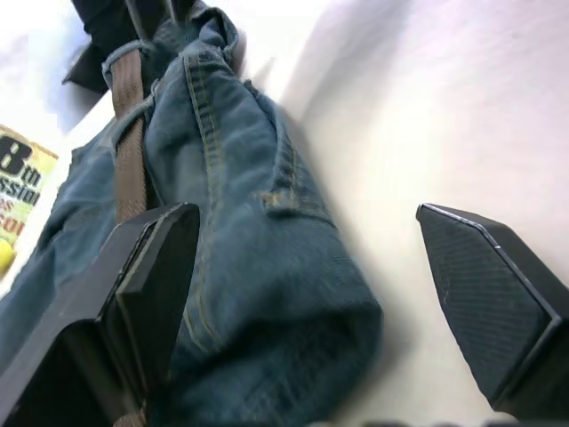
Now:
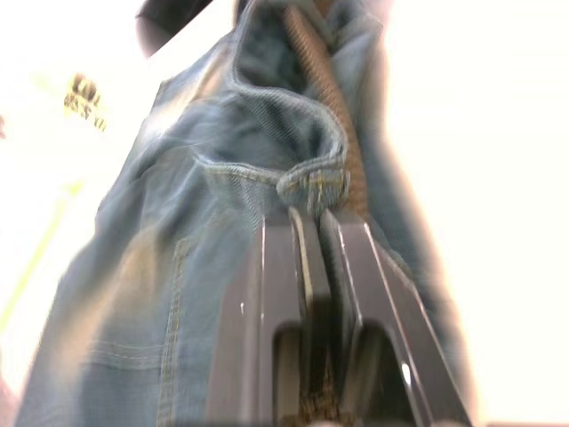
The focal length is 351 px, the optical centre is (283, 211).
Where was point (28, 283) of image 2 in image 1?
out of view
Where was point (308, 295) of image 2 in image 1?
moved
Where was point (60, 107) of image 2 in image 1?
out of view
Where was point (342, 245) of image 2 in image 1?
moved
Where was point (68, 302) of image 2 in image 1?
out of view
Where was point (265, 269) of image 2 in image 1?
moved
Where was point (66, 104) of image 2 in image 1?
out of view
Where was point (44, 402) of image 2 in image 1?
out of view
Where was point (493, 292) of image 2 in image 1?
out of view
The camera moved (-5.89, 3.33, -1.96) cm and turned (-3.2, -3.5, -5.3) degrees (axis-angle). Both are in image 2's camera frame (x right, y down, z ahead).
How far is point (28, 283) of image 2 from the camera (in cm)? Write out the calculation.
Match in image 1: out of view, so can't triangulate
Depth ≈ 47.9 cm
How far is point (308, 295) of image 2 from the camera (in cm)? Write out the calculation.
Match in image 1: it moved, so can't triangulate
Depth ≈ 6.2 cm
